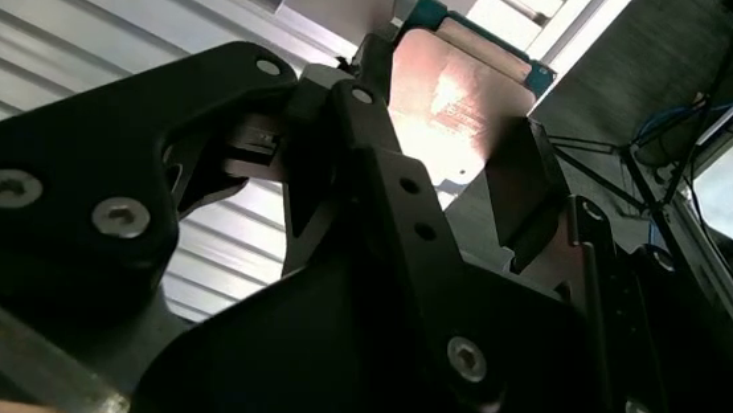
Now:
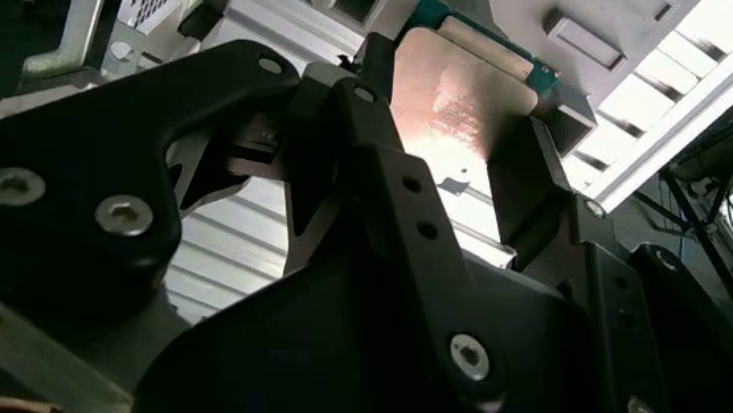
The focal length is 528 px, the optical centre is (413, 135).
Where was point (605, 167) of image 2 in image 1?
hidden
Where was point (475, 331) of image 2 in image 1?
on the gripper
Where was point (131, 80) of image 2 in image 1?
on the gripper
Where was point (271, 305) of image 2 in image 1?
on the gripper
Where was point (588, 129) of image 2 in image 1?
hidden
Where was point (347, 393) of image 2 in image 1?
on the gripper
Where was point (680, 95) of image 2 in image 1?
[548, 22]
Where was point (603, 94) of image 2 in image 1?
hidden
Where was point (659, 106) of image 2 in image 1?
[526, 34]
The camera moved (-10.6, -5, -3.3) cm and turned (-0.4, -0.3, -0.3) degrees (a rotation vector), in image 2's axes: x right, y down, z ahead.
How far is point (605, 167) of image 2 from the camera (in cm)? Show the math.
In image 1: hidden, so can't triangulate
Depth ≈ 43.2 cm
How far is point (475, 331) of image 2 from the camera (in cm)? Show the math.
In image 1: it moves with the camera, so can't triangulate
Depth ≈ 6.6 cm
